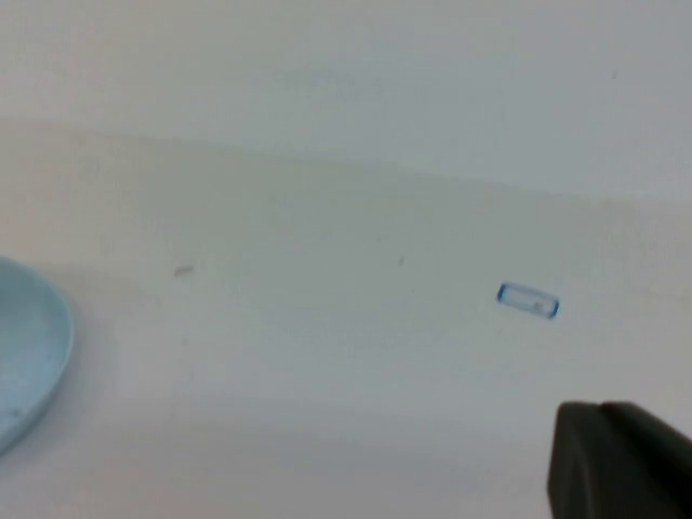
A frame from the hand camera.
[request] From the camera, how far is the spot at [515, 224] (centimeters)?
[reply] 47.5cm
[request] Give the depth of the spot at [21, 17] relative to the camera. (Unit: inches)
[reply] 20.2in
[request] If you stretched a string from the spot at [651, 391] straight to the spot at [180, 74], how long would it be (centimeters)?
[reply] 40.4cm
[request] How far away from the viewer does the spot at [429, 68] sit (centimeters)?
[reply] 49.8cm
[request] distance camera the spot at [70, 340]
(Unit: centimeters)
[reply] 30.4cm
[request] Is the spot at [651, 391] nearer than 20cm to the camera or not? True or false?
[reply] false
